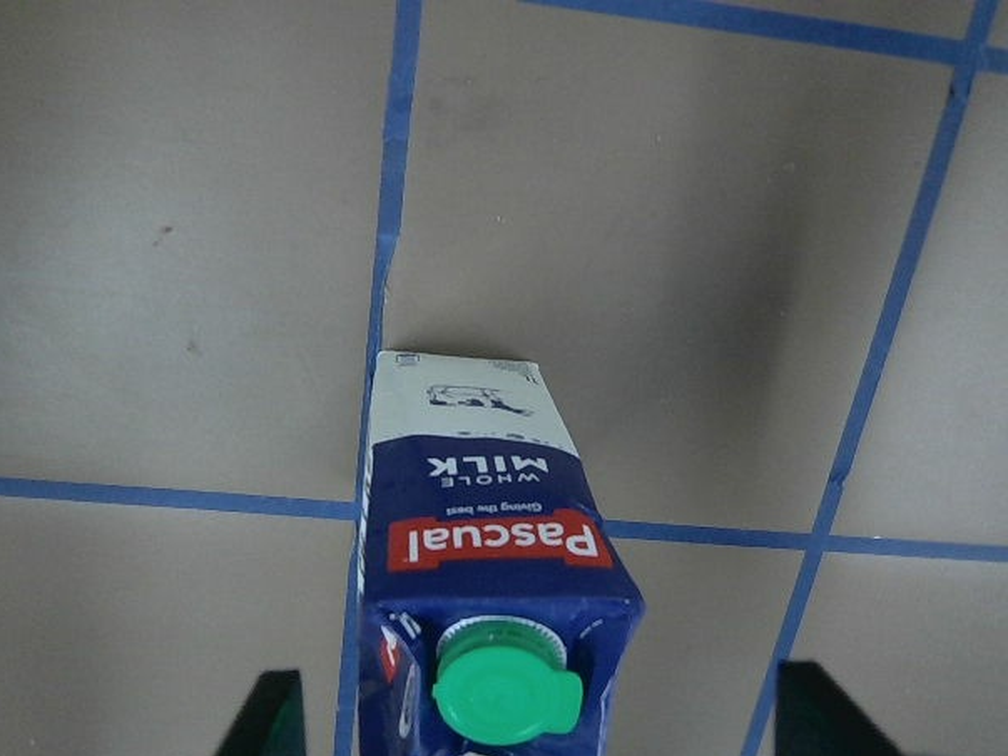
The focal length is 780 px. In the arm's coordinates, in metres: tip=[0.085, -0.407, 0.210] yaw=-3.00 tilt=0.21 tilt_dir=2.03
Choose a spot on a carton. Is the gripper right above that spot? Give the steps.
Carton: pixel (492, 554)
Spot straight below the gripper: (515, 597)
Error right in the image ~ -0.004 m
Error up in the image ~ 0.005 m
Image right, in the arm's axes = (cos(yaw), sin(yaw)) = (cos(-3.00), sin(-3.00)) = (-0.990, -0.141)
Image up, in the arm's axes = (-sin(yaw), cos(yaw)) = (0.141, -0.990)
Move = error right * image right + error up * image up = -0.004 * (-0.990, -0.141) + 0.005 * (0.141, -0.990) = (0.005, -0.004) m
Target = tip + move = (0.085, -0.407) + (0.005, -0.004) = (0.090, -0.411) m
Distance to move = sqrt(0.005**2 + (-0.004)**2) = 0.006 m
Lined up (within 0.02 m)? 0.006 < 0.02, so yes
